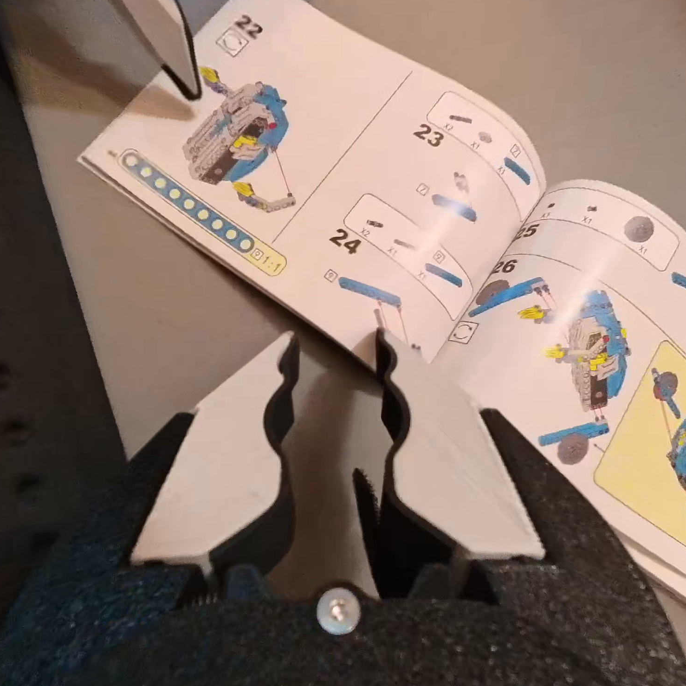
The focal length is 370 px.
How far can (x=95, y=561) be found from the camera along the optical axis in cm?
5.9

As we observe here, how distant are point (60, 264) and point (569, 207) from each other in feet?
0.737

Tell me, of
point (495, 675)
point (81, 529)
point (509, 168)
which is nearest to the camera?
point (495, 675)

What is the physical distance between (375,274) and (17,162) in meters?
0.156

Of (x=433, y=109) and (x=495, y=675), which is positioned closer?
(x=495, y=675)

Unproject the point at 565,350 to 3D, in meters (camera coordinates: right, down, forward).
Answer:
(0.095, 0.004, 0.159)

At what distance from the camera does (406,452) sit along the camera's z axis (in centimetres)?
8.0

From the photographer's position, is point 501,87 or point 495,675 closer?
point 495,675

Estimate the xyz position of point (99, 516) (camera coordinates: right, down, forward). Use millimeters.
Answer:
(-44, 32, 66)

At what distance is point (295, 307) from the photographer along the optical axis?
16.6 cm

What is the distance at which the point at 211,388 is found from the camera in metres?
0.162

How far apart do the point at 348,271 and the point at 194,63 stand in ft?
0.340

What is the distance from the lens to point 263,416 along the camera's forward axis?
0.090 metres

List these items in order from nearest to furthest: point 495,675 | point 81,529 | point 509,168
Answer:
1. point 495,675
2. point 81,529
3. point 509,168

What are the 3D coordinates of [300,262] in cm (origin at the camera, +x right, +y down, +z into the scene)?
(-1.9, -3.6, 17.4)

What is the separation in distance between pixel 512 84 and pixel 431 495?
22.4cm

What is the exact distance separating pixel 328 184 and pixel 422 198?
0.148 ft

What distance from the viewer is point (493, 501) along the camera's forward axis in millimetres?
69

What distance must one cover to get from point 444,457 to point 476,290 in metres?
0.119

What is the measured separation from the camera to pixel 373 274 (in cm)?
17.5

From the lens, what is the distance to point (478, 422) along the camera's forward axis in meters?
0.088

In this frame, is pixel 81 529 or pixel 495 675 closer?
pixel 495 675

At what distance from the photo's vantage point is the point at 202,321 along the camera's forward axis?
0.167 metres
